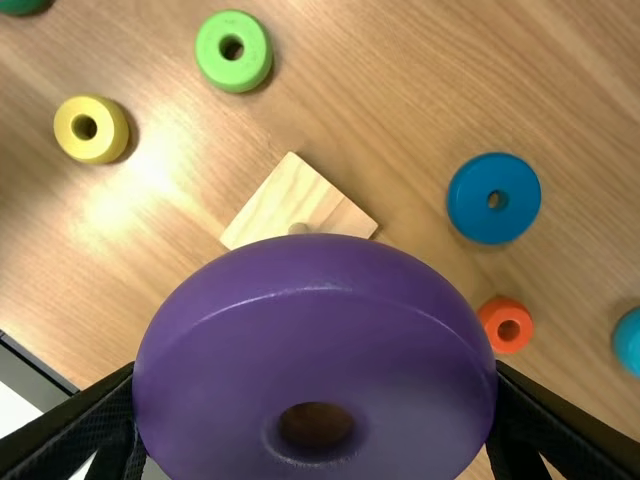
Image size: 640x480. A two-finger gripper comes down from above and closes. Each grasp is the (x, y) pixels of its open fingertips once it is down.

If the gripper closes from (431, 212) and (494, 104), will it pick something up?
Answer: No

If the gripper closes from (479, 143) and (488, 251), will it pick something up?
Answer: Yes

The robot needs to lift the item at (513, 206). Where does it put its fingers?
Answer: [[478, 254], [499, 139]]

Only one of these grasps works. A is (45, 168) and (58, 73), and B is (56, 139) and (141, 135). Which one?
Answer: B

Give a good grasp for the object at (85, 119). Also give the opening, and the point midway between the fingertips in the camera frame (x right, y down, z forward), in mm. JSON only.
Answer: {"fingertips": [[92, 178], [104, 83]], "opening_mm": 69, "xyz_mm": [-159, -81, 283]}

